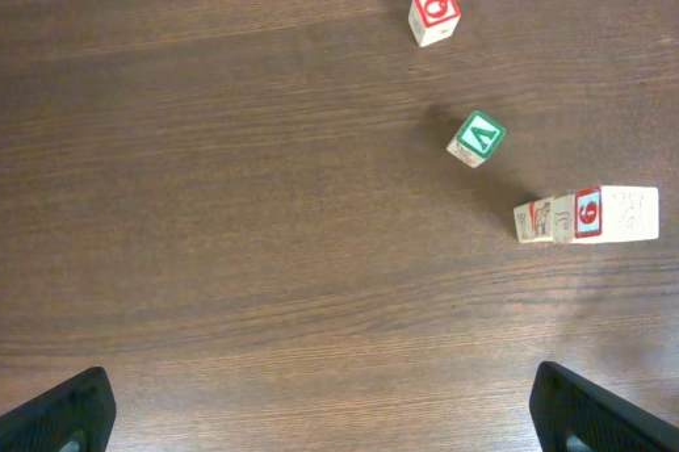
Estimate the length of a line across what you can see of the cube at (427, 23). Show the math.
True size ≈ 3.8 cm
Endpoints: (410, 23), (456, 23)
Size in the image = 456 - 410 = 46 px
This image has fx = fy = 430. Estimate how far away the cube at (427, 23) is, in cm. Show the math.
Distance from the camera = focal length · true size / size in the image = 430 · 3.8 / 46 = 35.5 cm
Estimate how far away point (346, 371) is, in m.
0.36
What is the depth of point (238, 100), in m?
0.38
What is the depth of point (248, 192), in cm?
37.1
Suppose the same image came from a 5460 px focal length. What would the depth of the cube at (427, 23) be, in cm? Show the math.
Distance from the camera = focal length · true size / size in the image = 5460 · 3.8 / 46 = 451.0 cm
